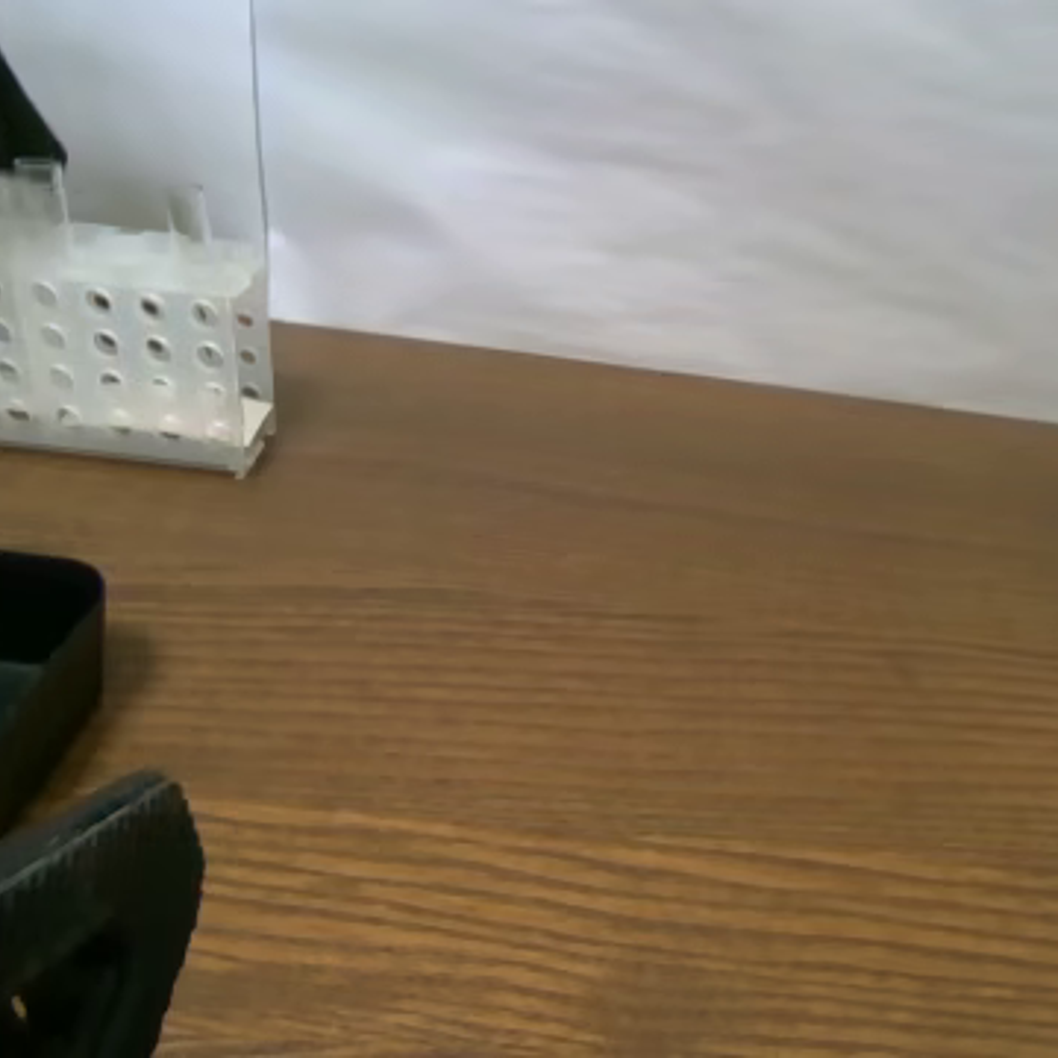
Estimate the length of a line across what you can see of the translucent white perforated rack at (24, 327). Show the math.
Physical size ≈ 12.3 cm
Opposite edges: (17, 443), (44, 166)
Size in the image = √((44 - 17)² + (443 - 166)²) = 278 px
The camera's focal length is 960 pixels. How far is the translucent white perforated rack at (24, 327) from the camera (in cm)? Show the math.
Depth = focal length × physical size / size in the image = 960 × 12.3 / 278 = 42.5 cm
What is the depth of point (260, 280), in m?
0.43
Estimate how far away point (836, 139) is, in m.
0.56
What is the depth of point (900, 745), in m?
0.36
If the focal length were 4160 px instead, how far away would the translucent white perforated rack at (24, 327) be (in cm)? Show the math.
Depth = focal length × physical size / size in the image = 4160 × 12.3 / 278 = 184.1 cm
